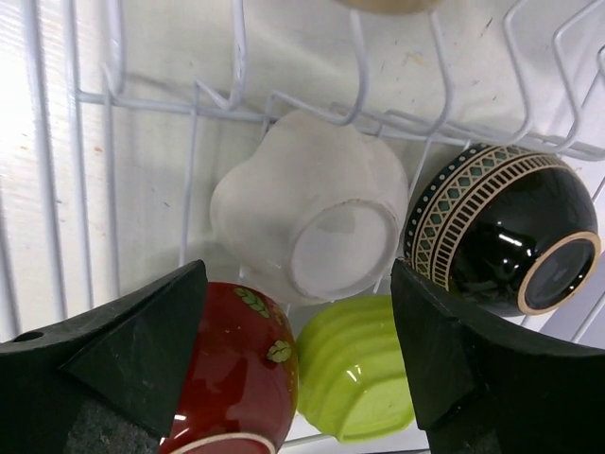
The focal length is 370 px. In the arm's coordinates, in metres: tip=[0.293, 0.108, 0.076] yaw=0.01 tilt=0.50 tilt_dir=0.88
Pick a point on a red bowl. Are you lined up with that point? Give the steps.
Red bowl: pixel (240, 388)
Going straight down, the gripper lands at: (294, 266)
Gap right in the picture ≈ -0.028 m
Gap up in the picture ≈ -0.048 m
Picture right, in the arm's axes = (cos(yaw), sin(yaw)) = (cos(0.01), sin(0.01)) = (1.000, 0.010)
Picture up, in the arm's axes = (-sin(yaw), cos(yaw)) = (-0.010, 1.000)
Move = gap right × picture right + gap up × picture up = -0.028 × (1.000, 0.010) + (-0.048) × (-0.010, 1.000) = (-0.028, -0.048) m
New position = tip + move = (0.293, 0.108) + (-0.028, -0.048) = (0.265, 0.060) m
Length of the move = √((-0.028)² + (-0.048)²) = 0.056 m
Lined up (within 0.02 m)? 0.056 ≥ 0.02, so no
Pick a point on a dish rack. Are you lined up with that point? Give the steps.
Dish rack: pixel (393, 123)
Going straight down, the gripper lands at: (294, 266)
Gap right in the picture ≈ 0.079 m
Gap up in the picture ≈ 0.036 m
Picture right, in the arm's axes = (cos(yaw), sin(yaw)) = (cos(0.01), sin(0.01)) = (1.000, 0.010)
Picture up, in the arm's axes = (-sin(yaw), cos(yaw)) = (-0.010, 1.000)
Move = gap right × picture right + gap up × picture up = 0.079 × (1.000, 0.010) + 0.036 × (-0.010, 1.000) = (0.079, 0.037) m
New position = tip + move = (0.293, 0.108) + (0.079, 0.037) = (0.372, 0.145) m
Length of the move = √(0.079² + 0.037²) = 0.087 m
Lined up (within 0.02 m)? 0.087 ≥ 0.02, so no
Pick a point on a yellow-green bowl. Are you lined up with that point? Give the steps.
Yellow-green bowl: pixel (354, 392)
Going straight down, the gripper lands at: (294, 266)
Gap right in the picture ≈ 0.034 m
Gap up in the picture ≈ -0.097 m
Picture right, in the arm's axes = (cos(yaw), sin(yaw)) = (cos(0.01), sin(0.01)) = (1.000, 0.010)
Picture up, in the arm's axes = (-sin(yaw), cos(yaw)) = (-0.010, 1.000)
Move = gap right × picture right + gap up × picture up = 0.034 × (1.000, 0.010) + (-0.097) × (-0.010, 1.000) = (0.035, -0.097) m
New position = tip + move = (0.293, 0.108) + (0.035, -0.097) = (0.328, 0.011) m
Length of the move = √(0.035² + (-0.097)²) = 0.103 m
Lined up (within 0.02 m)? 0.103 ≥ 0.02, so no
